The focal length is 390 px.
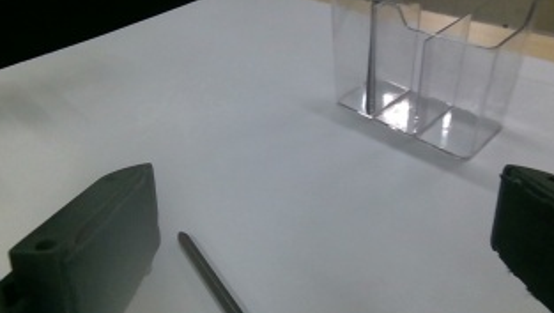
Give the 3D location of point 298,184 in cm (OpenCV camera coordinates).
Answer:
(1.5, 2.0, 27.1)

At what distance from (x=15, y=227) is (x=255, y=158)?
0.579 ft

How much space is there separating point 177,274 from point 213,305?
0.103ft

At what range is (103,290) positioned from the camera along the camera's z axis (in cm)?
7.0

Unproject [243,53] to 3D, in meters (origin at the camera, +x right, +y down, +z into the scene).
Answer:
(-0.039, -0.119, 0.448)

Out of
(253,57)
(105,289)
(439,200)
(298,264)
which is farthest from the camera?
(253,57)

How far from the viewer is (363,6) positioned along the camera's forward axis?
0.264 metres

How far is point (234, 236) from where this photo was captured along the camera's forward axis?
0.243 meters

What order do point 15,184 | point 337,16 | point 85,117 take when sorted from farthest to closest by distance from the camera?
1. point 85,117
2. point 15,184
3. point 337,16

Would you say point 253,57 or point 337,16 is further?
point 253,57

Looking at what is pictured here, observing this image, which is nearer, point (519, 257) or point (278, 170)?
point (519, 257)

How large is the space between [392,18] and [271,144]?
0.129 m

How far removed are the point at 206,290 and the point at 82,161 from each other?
17.9 centimetres

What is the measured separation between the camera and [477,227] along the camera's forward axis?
223 mm

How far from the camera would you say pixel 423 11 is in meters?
0.289

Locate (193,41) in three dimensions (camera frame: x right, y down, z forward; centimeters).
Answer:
(-10.7, -14.8, 49.8)

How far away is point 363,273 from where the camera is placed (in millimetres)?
211

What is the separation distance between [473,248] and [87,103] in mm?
378

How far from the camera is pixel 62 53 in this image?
523 mm

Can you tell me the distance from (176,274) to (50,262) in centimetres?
17.7

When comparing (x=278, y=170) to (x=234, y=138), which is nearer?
(x=278, y=170)

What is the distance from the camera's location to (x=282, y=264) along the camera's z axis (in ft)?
0.731

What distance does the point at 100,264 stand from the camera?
6.9 cm
